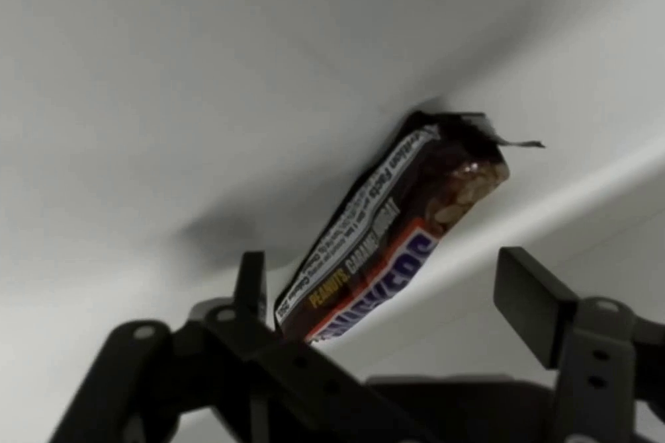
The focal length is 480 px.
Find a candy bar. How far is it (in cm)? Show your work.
Location: (373, 249)
Opposite edges: (354, 183), (429, 256)
Size in pixels = √((429 - 354)² + (256 - 183)²) = 105 px
Actual size ≈ 3.3 cm
Distance = focal length · actual size / size in pixels = 480 · 3.3 / 105 = 15.1 cm
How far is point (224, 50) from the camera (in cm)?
10.2
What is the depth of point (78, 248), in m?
0.13
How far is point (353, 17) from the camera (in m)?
0.11
